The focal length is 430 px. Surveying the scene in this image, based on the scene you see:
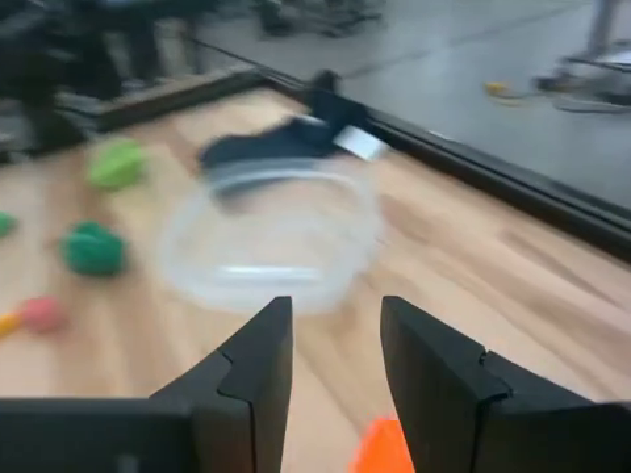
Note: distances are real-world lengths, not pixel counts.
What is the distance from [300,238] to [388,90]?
3.066m

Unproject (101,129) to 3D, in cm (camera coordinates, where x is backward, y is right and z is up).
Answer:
(-67.0, -34.2, 17.1)

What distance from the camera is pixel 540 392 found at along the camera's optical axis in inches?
2.42

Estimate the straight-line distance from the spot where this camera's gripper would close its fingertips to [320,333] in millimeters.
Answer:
204

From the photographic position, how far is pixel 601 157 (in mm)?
2201

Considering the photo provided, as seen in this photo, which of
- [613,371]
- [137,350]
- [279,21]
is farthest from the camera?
[279,21]

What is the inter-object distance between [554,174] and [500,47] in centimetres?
203.5

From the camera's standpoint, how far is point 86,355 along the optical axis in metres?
0.309

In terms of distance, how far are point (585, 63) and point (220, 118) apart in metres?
3.126

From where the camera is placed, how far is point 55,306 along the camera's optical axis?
1.086 ft

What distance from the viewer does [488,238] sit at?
0.385 m

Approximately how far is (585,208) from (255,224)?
298mm

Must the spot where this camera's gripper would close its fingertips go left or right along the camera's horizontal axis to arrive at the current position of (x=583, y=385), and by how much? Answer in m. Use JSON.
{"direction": "right", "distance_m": 0.157}

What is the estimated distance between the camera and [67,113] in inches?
25.00

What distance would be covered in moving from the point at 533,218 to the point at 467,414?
1.262 ft

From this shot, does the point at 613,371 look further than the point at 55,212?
No

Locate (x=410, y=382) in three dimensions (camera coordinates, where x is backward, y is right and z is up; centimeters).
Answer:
(-8.5, 1.9, -2.9)

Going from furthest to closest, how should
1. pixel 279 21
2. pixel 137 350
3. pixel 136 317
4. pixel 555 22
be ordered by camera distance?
pixel 279 21 > pixel 555 22 > pixel 136 317 > pixel 137 350

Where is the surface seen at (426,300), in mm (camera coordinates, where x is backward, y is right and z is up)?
(-329, 84, -49)

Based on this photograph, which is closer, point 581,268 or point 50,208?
point 581,268

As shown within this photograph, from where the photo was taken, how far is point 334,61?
3.886 m

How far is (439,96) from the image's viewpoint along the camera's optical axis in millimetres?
2998

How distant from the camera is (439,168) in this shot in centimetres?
48.1

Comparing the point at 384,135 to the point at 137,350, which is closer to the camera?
the point at 137,350

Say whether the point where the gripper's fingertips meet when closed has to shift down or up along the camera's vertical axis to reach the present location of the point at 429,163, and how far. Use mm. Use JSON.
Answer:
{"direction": "up", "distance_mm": 102}

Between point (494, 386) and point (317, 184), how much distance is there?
0.428 metres

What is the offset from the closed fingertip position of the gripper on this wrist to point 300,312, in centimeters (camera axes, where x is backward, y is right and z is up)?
(-21.6, -1.8, -3.8)
